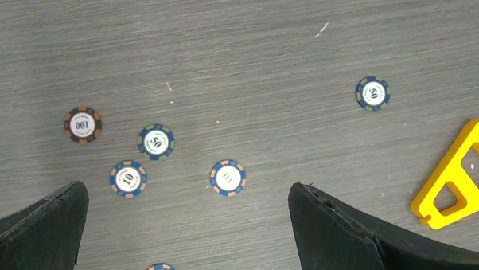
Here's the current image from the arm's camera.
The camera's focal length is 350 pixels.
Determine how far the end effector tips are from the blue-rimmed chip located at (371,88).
Estimated at 32.8cm.

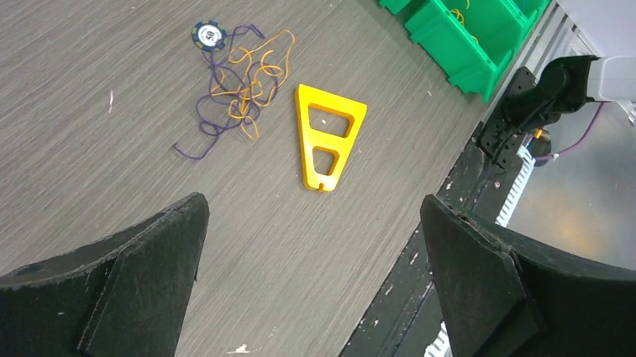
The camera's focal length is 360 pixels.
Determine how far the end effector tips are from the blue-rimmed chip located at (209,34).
Estimated at 35.3cm.

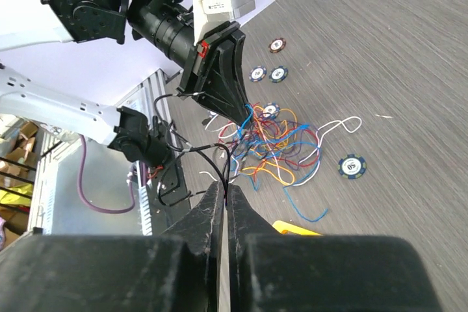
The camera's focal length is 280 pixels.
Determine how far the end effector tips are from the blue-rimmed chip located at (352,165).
Estimated at 33.1cm.

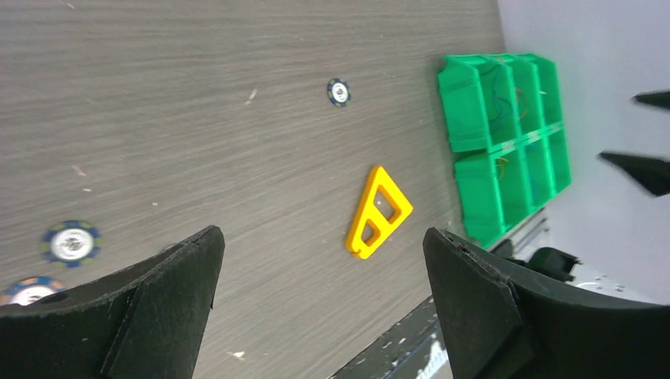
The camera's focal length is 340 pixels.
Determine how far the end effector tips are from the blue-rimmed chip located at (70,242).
Estimated at 26.4cm.

